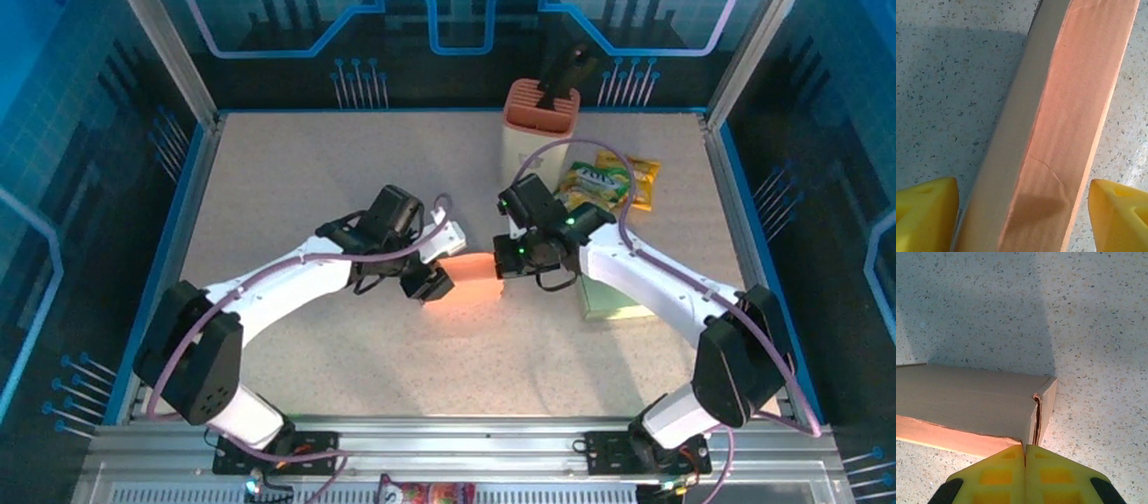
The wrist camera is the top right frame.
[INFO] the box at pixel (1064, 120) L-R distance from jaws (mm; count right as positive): 15
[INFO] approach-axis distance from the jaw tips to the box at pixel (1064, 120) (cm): 1.2
